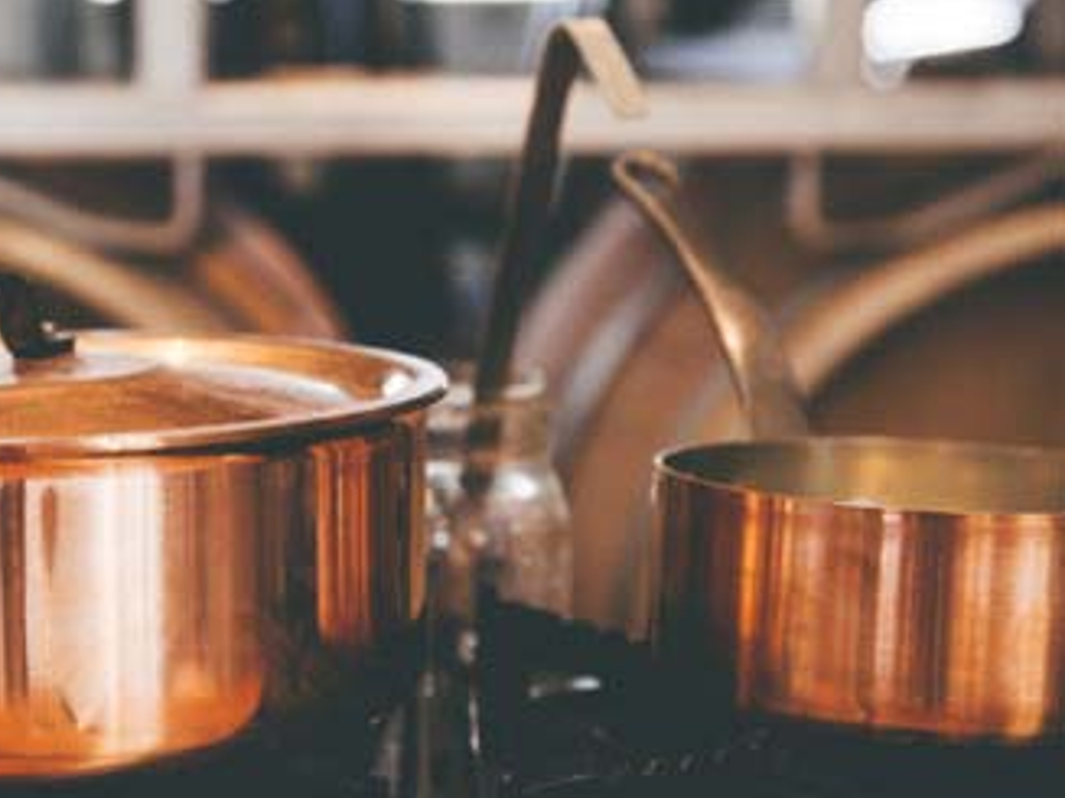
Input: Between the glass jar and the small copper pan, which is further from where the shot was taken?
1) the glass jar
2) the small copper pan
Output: 1
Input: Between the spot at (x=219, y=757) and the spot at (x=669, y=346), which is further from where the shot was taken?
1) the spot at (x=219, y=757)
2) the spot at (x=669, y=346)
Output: 2
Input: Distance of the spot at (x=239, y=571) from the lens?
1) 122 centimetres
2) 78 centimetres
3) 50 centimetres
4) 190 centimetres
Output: 2
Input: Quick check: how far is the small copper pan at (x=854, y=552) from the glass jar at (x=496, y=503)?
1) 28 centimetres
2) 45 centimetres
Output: 1
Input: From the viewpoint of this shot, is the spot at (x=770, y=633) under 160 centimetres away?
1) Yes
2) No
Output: 1
